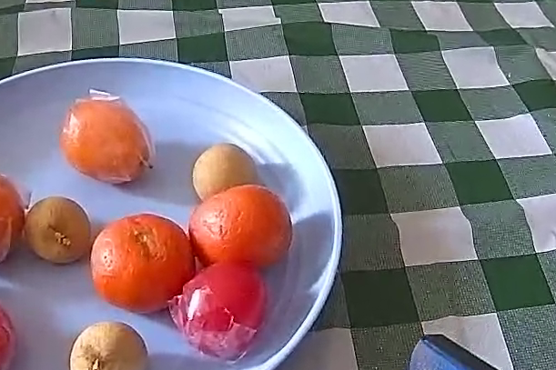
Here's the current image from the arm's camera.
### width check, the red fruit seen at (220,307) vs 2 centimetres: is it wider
yep

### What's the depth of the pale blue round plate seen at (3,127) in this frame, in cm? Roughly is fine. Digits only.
32

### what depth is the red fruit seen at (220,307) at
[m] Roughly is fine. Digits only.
0.23

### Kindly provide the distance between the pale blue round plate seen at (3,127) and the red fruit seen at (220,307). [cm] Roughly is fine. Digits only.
15

